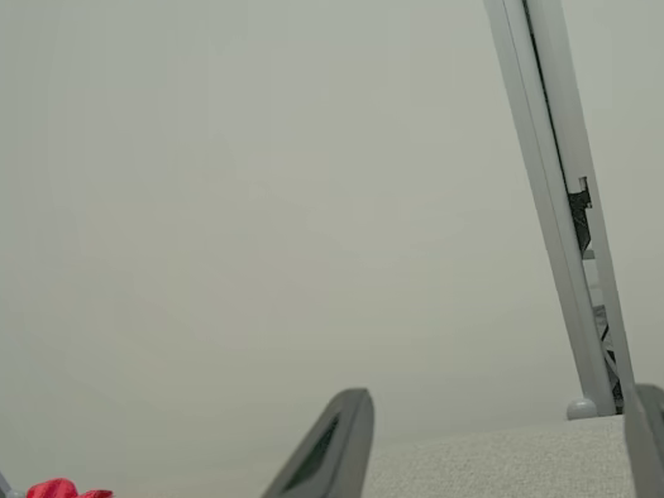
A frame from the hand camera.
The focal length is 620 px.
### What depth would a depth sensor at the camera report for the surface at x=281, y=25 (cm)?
74.0cm.

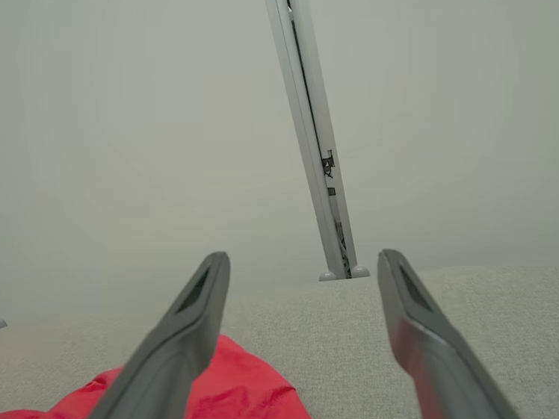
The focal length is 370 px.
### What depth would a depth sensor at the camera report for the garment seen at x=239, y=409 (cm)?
26.6cm.

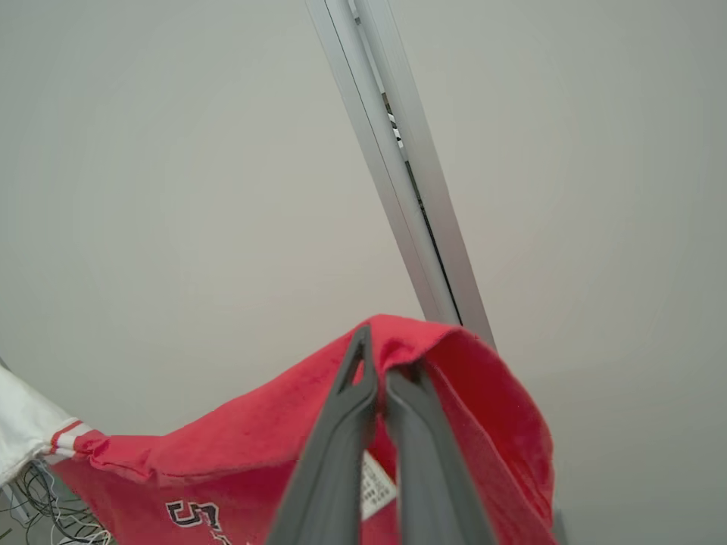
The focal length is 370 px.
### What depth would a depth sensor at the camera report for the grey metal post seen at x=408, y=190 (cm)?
42.1cm.

